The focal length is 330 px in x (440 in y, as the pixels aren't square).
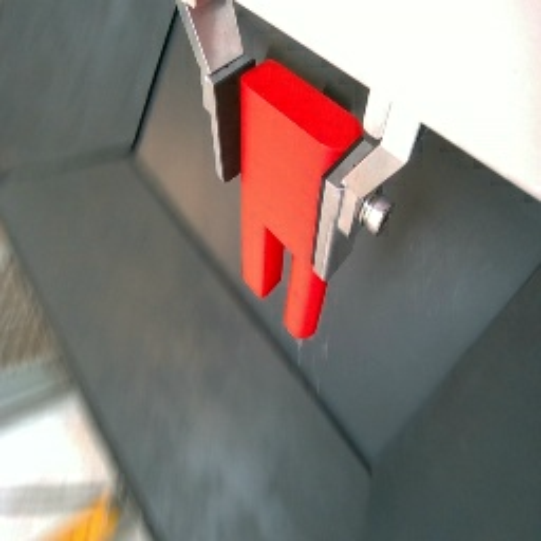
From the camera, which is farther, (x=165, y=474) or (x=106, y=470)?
(x=106, y=470)

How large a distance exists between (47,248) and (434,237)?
510 mm

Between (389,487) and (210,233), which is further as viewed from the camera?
(210,233)

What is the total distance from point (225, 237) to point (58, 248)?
9.79 inches

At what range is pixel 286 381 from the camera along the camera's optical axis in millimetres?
401

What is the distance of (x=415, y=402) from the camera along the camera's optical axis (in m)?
0.34

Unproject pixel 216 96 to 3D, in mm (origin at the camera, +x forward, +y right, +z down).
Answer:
(131, -19, -52)

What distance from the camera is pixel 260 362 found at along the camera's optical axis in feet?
1.35

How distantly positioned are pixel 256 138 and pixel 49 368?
0.46 m

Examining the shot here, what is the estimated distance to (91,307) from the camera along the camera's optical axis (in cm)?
44.3

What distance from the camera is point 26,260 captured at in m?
0.47

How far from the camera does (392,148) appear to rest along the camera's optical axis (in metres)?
0.10

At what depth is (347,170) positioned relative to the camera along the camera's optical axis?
0.362 ft

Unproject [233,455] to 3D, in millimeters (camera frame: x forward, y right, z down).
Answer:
(372, -35, 158)

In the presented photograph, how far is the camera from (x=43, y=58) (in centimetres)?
47.7

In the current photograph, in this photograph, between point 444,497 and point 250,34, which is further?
point 250,34

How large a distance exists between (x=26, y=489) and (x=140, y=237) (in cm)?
27.4

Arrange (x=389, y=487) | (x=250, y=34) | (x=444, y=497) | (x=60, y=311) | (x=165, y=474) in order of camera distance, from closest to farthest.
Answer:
(x=444, y=497)
(x=389, y=487)
(x=165, y=474)
(x=250, y=34)
(x=60, y=311)

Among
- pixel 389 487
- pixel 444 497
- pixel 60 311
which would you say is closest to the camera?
pixel 444 497

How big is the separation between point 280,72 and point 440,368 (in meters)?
0.29

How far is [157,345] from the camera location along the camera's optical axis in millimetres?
422

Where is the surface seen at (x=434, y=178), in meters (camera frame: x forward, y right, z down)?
(0.320, 0.166, -0.067)

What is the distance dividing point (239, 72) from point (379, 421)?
0.33 m
